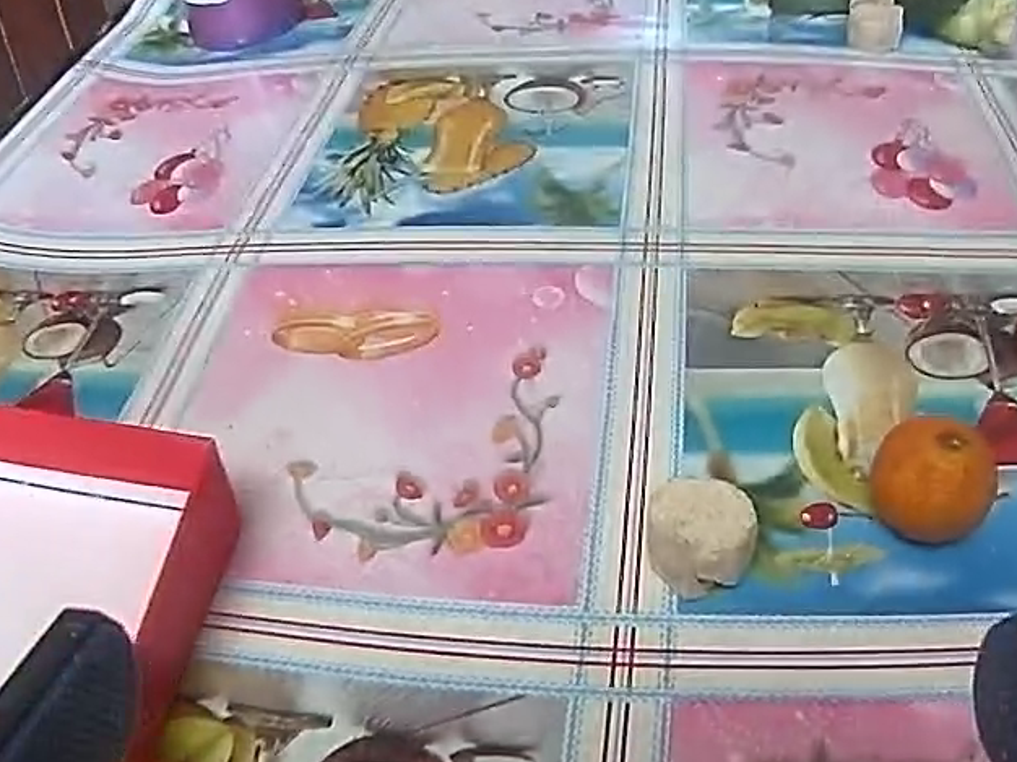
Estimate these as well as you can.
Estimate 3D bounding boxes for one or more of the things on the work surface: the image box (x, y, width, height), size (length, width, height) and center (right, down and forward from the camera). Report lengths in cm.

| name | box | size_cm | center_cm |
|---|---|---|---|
| orange fruit | [869, 414, 130, 130] | [2.7, 2.3, 2.6] | [9.9, 2.8, 22.2] |
| beige tofu cube | [643, 478, 116, 122] | [2.4, 2.3, 1.6] | [4.5, 3.7, 22.7] |

